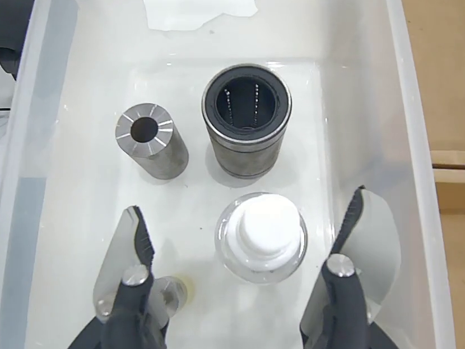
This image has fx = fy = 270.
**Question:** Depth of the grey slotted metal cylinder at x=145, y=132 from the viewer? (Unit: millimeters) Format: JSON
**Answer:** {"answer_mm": 178}

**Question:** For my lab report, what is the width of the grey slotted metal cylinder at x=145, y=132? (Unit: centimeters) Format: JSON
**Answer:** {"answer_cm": 3.5}

